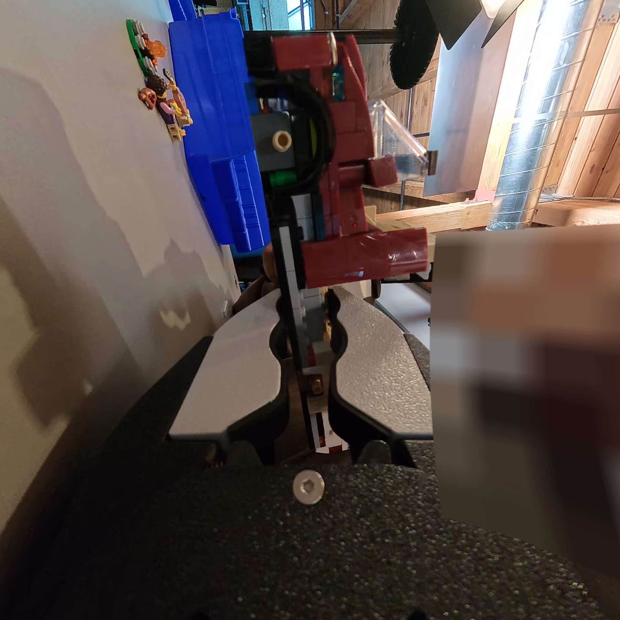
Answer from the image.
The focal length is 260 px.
Q1. The point at column 205, row 197 vs the point at column 374, row 73: is the first one nearer the camera? (Y/N)
A1. Y

Q2. The point at column 306, row 257 vs the point at column 198, row 524: is the first one nearer the camera? (Y/N)
A2. N

Q3. what depth is the point at column 280, row 161 at
A rough figure will do.
A3. The distance between the camera and the point at column 280, row 161 comes out to 8 cm.

Q4. Tell me the distance between the point at column 306, row 257 and the point at column 198, row 524. A rough figure will do.
A4. The segment joining the point at column 306, row 257 and the point at column 198, row 524 has a length of 8 cm.

